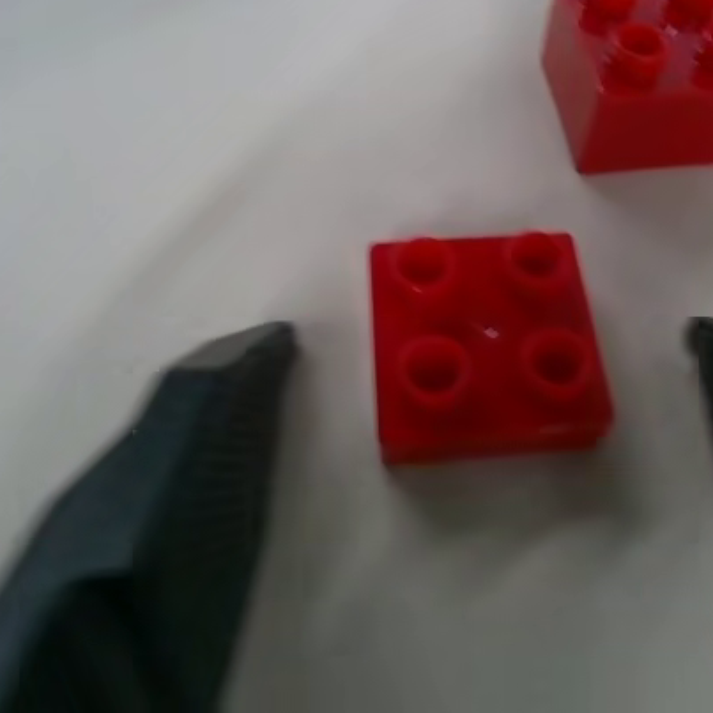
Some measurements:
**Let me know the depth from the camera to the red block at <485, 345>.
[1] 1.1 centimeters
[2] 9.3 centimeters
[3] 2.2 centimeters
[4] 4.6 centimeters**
[2] 9.3 centimeters

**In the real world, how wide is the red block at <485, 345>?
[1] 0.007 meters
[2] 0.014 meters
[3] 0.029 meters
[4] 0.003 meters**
[3] 0.029 meters

